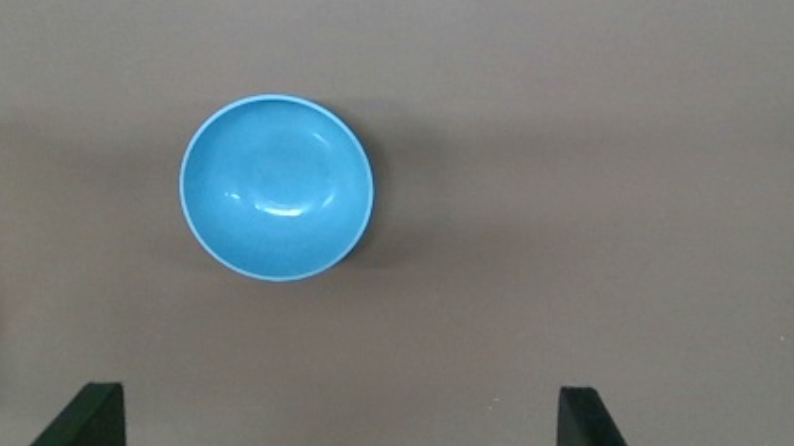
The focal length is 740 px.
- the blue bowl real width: 14.0 centimeters
